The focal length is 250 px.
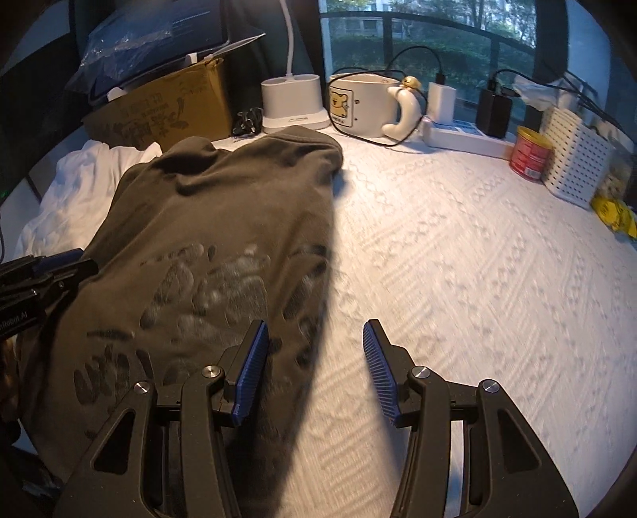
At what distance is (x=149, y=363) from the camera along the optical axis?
0.102 m

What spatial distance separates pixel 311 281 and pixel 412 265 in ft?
0.236

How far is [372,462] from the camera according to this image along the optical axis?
0.084m

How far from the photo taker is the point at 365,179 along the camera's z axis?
0.225 metres

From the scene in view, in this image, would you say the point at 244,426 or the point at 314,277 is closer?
the point at 244,426

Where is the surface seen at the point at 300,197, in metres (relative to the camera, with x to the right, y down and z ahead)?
(-0.011, -0.043, 0.166)

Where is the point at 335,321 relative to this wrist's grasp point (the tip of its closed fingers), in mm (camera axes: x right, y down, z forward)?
(10, -2, 7)

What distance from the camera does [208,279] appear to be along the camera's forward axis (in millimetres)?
138

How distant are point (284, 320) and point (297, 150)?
6.00 inches

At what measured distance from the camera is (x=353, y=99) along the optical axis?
25.8 cm

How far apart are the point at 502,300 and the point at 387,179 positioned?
152 millimetres

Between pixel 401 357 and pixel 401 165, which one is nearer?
pixel 401 357

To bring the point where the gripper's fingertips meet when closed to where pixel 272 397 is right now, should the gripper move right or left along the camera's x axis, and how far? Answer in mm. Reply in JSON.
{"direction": "left", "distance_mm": 21}

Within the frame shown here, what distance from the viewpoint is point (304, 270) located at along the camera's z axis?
132mm

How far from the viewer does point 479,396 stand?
0.198 feet

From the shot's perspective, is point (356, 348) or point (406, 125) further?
point (406, 125)

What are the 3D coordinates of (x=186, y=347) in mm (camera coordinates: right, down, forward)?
(-68, 46, 112)

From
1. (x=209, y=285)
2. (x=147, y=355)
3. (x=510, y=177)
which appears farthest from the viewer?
(x=510, y=177)

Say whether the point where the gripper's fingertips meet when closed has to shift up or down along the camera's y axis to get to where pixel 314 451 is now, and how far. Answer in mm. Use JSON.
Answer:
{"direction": "down", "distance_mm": 54}

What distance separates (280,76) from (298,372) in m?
0.413

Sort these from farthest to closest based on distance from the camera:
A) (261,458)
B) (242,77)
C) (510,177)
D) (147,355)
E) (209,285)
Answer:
(242,77) → (510,177) → (209,285) → (147,355) → (261,458)

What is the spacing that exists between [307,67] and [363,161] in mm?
225

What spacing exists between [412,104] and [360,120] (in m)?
0.074

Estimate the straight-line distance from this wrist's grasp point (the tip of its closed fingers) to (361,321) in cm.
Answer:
2.5

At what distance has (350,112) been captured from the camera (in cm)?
27.3

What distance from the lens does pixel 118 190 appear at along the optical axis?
0.546 ft

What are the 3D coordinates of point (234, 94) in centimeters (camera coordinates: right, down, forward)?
(-13.7, -27.7, 32.9)
